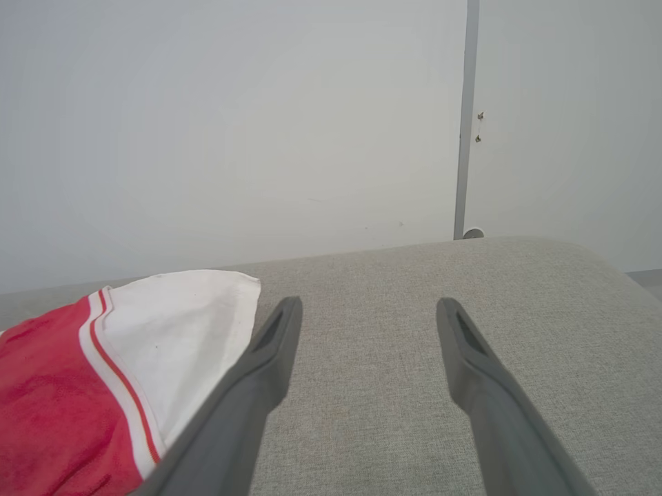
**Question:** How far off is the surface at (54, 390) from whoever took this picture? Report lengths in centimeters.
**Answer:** 23.5 centimeters

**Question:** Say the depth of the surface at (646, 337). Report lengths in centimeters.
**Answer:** 26.6 centimeters

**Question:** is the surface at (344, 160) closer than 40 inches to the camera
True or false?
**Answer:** true

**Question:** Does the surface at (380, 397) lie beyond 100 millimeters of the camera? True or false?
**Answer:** true

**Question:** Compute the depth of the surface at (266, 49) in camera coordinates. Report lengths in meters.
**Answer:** 0.475 meters

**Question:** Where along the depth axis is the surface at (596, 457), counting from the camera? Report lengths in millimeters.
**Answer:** 192 millimeters

